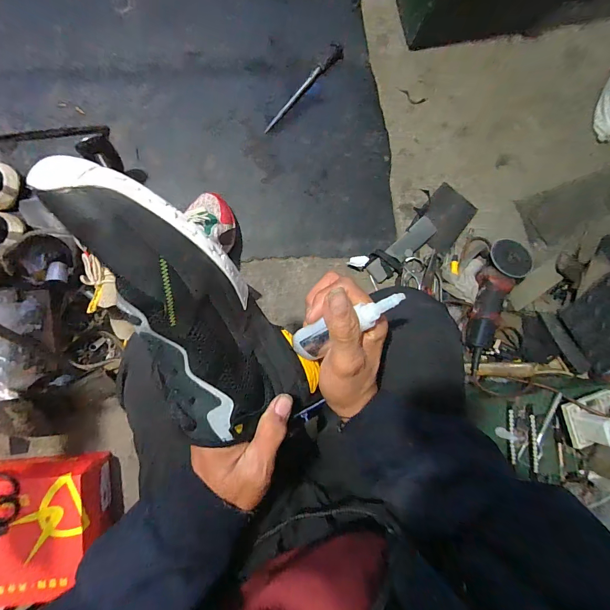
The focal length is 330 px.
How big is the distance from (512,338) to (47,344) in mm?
946

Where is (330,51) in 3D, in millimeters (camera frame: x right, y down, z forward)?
(56, -558, 724)

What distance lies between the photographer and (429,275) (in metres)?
0.775

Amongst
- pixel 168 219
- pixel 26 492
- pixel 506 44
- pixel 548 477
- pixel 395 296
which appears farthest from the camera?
pixel 506 44

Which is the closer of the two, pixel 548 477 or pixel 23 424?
pixel 23 424

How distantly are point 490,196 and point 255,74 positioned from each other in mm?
644

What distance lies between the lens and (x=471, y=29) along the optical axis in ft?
2.420

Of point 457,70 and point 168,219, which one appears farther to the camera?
point 457,70

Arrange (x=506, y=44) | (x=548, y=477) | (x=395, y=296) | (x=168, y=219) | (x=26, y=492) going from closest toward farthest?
(x=168, y=219) < (x=395, y=296) < (x=26, y=492) < (x=548, y=477) < (x=506, y=44)

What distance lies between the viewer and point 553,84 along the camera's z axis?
0.816 m

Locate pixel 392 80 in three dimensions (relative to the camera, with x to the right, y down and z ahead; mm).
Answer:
(203, -521, 764)

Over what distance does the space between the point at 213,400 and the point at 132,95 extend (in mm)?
745

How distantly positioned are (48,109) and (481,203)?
3.308ft

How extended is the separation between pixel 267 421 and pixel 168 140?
678mm

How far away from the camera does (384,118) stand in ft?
2.535

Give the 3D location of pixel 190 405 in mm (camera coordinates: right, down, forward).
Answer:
(-82, 72, 235)

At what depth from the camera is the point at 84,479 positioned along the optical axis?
1.872 ft

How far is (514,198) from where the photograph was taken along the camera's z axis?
0.829 meters

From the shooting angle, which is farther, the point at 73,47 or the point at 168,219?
the point at 73,47

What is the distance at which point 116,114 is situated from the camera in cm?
69.5

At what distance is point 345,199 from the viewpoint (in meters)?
0.762

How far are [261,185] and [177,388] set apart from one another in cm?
60.7

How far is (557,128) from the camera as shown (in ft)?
2.633
